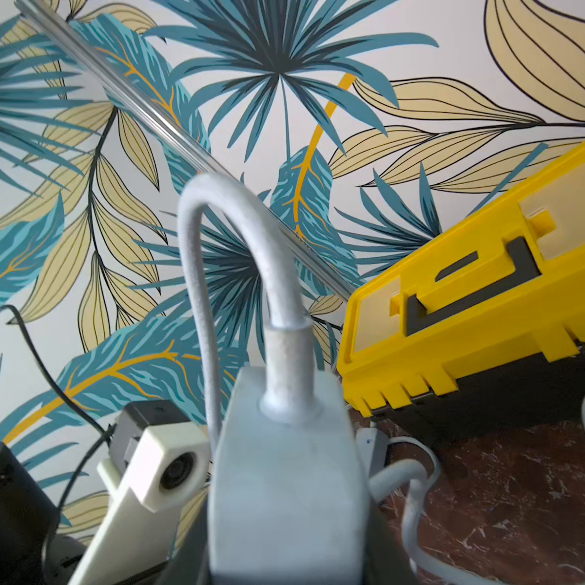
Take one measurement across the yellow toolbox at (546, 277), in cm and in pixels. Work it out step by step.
True size ≈ 17.2 cm
Opposite edges: (517, 186), (571, 356)
Size in the image = √((571 − 517)² + (356 − 186)²) = 178 px
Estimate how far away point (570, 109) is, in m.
0.380
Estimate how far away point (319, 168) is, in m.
0.635
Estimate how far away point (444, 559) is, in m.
0.363
